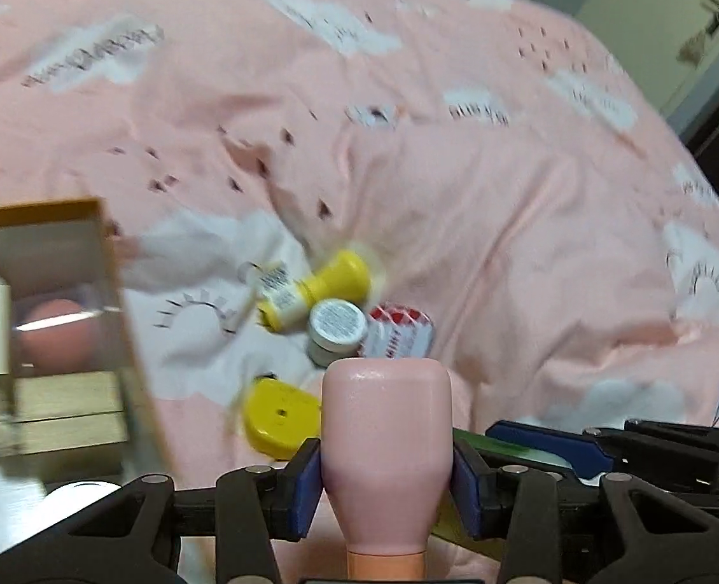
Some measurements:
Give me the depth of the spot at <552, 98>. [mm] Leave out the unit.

732

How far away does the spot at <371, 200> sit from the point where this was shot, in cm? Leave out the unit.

36.4

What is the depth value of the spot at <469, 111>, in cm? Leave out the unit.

59.5

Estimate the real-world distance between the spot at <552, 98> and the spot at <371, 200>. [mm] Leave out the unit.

558

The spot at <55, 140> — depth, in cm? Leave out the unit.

35.8

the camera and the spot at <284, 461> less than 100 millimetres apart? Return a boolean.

False

